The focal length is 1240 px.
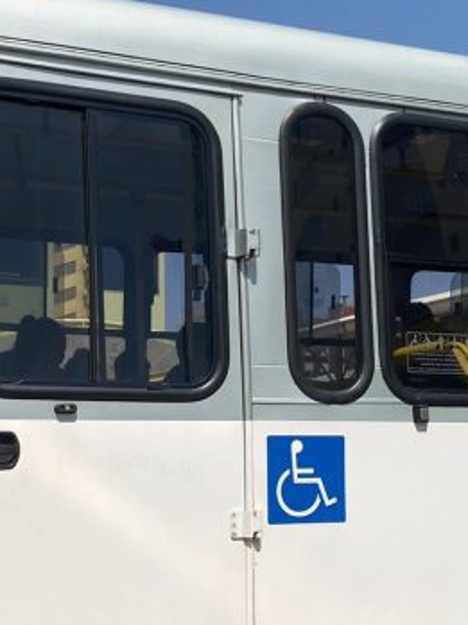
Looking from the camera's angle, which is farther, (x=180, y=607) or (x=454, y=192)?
(x=454, y=192)

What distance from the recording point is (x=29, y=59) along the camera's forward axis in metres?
4.28

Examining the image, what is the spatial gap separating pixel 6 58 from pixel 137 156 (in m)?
0.55

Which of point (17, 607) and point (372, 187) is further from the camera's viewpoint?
point (372, 187)

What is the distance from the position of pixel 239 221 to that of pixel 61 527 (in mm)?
1296

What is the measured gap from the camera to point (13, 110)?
4255mm

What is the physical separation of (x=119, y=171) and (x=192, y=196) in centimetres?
29

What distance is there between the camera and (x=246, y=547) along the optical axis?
435 cm

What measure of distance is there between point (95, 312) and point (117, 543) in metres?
0.80

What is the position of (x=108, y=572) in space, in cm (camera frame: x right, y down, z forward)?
(-42, 88, 411)

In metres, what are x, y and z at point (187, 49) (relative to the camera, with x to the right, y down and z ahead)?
(-0.17, -0.94, 4.56)

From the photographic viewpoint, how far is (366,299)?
4743mm

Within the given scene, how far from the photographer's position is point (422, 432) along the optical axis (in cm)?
473

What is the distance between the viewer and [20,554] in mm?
3989

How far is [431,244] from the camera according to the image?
4901 millimetres

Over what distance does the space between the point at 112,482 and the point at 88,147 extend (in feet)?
3.80

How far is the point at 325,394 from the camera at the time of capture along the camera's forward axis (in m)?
4.58

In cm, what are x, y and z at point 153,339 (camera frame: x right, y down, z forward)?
(-28, 10, 437)

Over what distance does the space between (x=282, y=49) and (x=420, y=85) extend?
607mm

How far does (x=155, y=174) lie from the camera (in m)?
4.46
